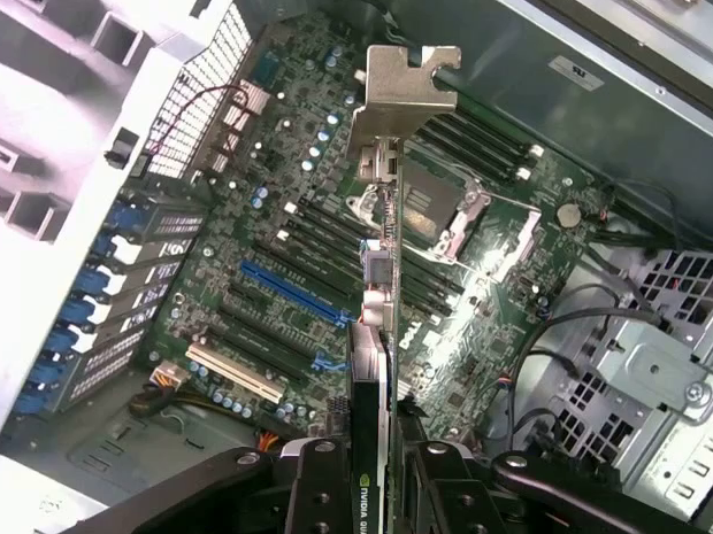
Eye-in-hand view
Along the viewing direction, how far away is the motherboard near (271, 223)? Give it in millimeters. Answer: 369 millimeters
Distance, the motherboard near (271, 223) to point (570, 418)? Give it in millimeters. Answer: 301 millimeters
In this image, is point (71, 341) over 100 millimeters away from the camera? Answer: yep
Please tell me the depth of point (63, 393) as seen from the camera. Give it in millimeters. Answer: 269 millimeters
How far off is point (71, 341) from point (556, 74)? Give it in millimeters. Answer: 324 millimeters
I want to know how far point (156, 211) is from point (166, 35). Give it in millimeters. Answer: 195 millimeters
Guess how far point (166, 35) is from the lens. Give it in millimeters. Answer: 367 millimeters
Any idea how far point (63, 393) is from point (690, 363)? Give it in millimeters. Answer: 406 millimeters
